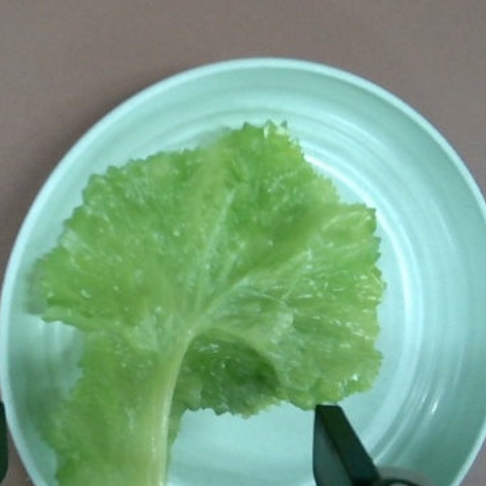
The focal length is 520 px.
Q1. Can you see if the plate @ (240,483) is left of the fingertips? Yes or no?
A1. No.

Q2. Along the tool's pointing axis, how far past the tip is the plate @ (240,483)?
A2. 4cm.

